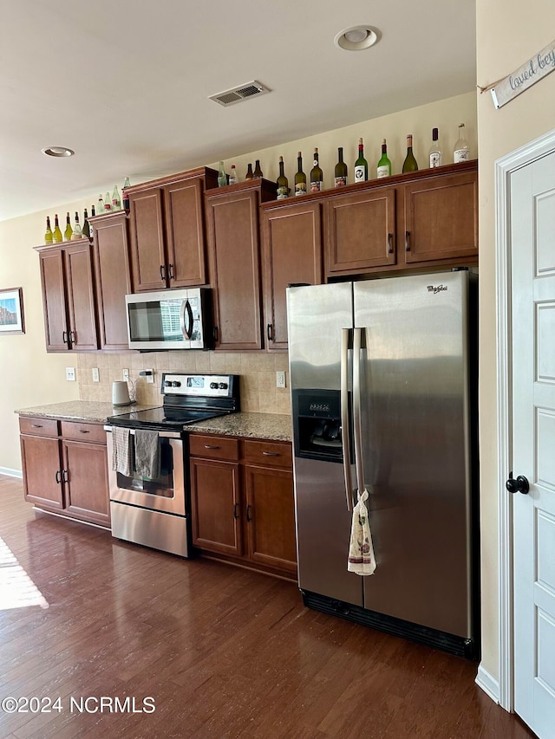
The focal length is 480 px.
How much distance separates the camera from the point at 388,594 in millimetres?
2332

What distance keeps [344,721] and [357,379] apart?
4.49 feet

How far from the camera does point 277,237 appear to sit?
302cm

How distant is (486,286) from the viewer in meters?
1.88

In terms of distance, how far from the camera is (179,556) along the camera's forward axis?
329cm

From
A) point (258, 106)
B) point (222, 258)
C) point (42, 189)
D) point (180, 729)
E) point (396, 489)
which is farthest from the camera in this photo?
point (42, 189)

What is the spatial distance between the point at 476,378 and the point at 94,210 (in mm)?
3458

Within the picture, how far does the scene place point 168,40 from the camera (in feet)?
6.92

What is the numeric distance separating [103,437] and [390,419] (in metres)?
2.33

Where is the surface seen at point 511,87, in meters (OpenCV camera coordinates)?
(0.82, -0.99, 1.70)

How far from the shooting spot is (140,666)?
221 centimetres

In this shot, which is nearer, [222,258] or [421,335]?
[421,335]

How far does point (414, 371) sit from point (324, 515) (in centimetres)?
90

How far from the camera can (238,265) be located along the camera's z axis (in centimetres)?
323

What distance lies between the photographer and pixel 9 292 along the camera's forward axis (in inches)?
207

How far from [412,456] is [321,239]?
1379 mm

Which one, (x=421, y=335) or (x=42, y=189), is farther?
(x=42, y=189)

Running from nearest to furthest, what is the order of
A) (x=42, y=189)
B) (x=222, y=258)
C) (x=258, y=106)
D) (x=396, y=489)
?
(x=396, y=489) → (x=258, y=106) → (x=222, y=258) → (x=42, y=189)

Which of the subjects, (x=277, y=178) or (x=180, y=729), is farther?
(x=277, y=178)

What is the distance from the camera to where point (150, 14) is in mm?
1929

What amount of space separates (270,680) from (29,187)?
4.11m

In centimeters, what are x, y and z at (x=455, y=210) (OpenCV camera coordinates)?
(89, -79, 241)

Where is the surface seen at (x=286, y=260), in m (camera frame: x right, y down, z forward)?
(0.06, -0.68, 3.00)
